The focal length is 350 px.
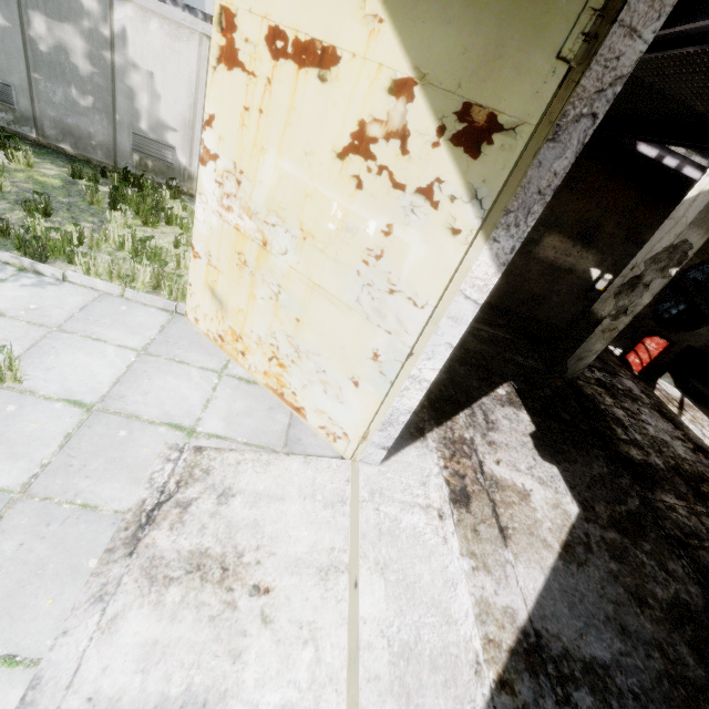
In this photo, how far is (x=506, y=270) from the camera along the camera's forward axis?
9062mm

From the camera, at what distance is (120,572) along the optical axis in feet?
8.79

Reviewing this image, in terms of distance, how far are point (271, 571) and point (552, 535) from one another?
10.1 feet

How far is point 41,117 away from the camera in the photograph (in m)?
8.06

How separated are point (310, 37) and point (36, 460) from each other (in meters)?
4.09

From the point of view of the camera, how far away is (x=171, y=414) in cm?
393

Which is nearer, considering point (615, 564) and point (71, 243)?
point (615, 564)

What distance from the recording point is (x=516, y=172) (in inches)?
85.0

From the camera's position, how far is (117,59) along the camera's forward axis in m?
7.45

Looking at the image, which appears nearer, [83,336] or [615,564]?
[615,564]

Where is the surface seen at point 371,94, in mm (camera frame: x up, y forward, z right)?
(1781, 2430, 118)

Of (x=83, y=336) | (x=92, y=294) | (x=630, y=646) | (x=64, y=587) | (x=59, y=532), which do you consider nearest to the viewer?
(x=64, y=587)

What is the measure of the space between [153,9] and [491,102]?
8593mm

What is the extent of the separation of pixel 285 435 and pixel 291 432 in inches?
4.0

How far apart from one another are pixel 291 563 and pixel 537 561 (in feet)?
8.29

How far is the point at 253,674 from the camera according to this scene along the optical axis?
2.32 metres

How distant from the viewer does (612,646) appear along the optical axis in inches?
126

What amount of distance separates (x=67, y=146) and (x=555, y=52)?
1075cm

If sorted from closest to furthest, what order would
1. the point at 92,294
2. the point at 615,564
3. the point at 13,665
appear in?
the point at 13,665
the point at 615,564
the point at 92,294

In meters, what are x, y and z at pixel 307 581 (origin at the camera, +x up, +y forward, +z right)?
(-1.79, 2.80, -0.37)

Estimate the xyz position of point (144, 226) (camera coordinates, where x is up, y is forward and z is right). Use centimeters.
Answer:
(254, 704, -417)

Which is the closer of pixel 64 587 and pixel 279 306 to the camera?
pixel 64 587

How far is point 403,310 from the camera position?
282 cm
